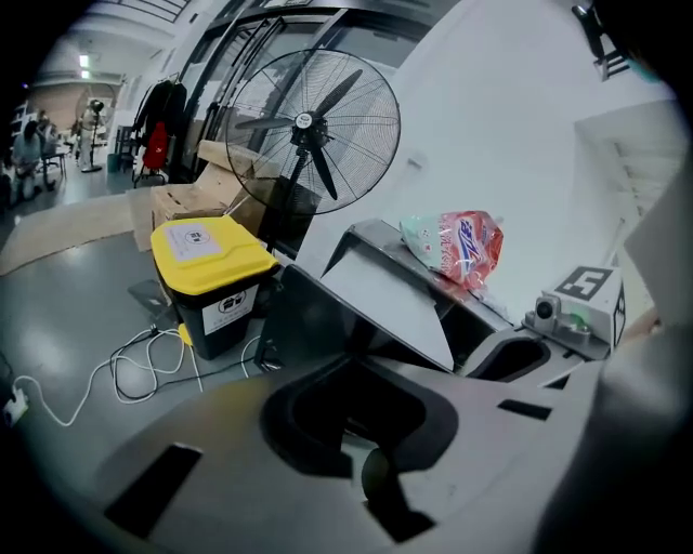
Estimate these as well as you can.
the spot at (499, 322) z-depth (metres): 0.31
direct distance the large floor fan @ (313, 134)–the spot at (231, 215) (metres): 0.71
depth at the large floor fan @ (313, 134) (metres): 0.58
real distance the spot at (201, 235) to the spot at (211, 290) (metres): 0.23
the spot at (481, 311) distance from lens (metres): 0.28
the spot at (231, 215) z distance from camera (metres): 0.87
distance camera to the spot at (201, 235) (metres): 0.45
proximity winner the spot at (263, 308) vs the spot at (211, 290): spot at (211, 290)
